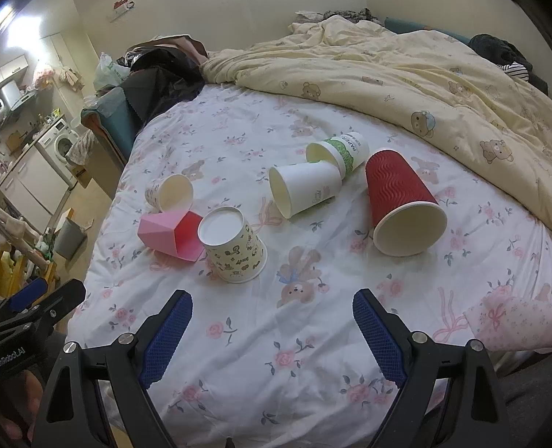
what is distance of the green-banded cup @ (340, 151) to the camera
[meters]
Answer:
0.286 m
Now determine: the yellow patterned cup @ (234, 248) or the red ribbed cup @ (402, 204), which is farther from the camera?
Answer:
the yellow patterned cup
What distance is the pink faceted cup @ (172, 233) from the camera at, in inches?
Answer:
9.9 in
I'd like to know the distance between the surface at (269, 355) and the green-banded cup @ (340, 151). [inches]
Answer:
10.3 in
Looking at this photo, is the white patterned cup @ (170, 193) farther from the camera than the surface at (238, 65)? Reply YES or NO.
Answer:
NO
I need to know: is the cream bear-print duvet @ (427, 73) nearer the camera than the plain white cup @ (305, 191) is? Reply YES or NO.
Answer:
NO
